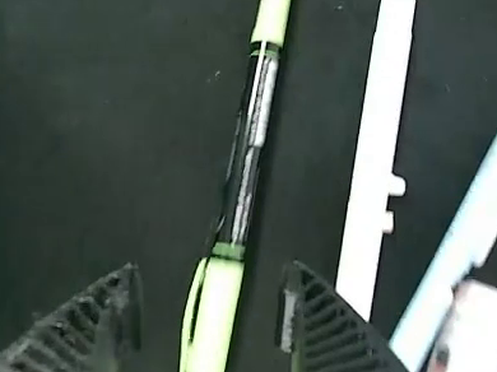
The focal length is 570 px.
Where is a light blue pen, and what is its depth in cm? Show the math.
Pixel: (469, 229)
Edge pixels: (451, 222), (493, 244)
Span in pixels = sqrt((493 - 451)**2 + (244 - 222)**2) = 47 px
Physical span ~ 1.5 cm
Distance = focal length * physical span / span in pixels = 570 * 1.5 / 47 = 18.2 cm
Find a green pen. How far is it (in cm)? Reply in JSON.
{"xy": [238, 217], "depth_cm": 19.1}
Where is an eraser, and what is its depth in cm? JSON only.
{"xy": [464, 350], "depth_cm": 17.9}
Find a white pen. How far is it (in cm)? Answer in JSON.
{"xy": [375, 154], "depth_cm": 19.2}
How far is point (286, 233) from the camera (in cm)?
19.5
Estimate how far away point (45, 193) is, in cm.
19.4
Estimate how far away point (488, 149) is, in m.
0.198
